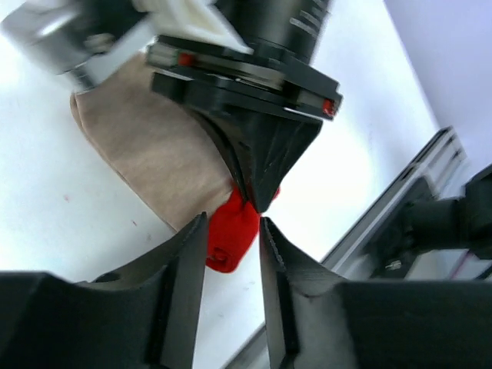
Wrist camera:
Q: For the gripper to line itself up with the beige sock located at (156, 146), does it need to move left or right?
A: left
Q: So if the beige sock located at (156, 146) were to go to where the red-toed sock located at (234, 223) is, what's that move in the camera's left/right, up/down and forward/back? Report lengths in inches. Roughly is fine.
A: right: 2 in, then down: 2 in, then back: 0 in
